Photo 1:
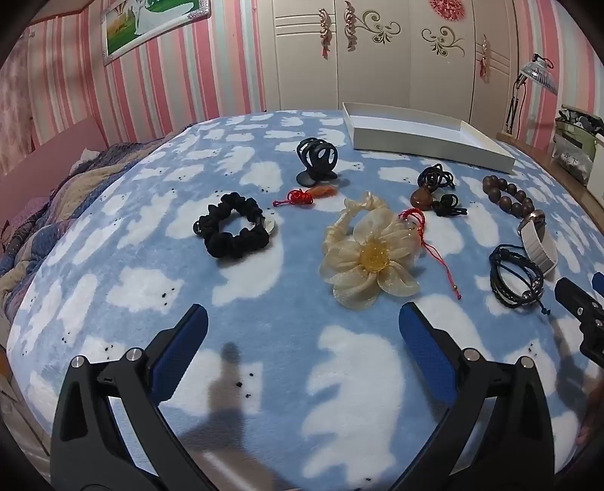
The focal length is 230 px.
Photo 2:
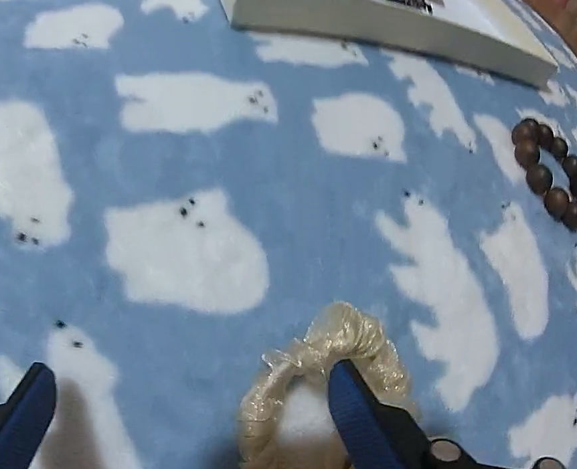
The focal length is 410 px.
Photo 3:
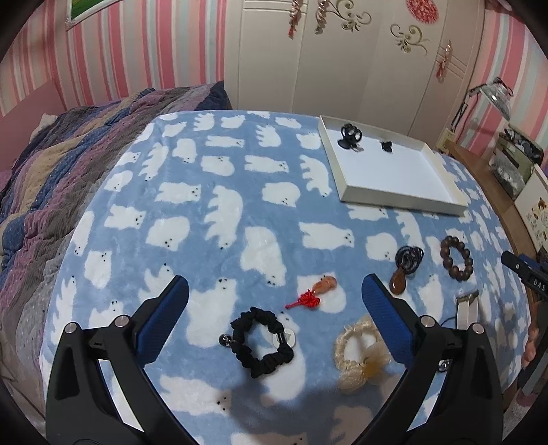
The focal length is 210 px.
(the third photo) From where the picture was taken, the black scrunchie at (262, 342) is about 188 millimetres away.
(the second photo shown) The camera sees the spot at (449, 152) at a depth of 230 millimetres.
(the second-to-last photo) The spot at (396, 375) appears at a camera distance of 133 millimetres.
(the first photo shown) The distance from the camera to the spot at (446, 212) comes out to 203 millimetres.
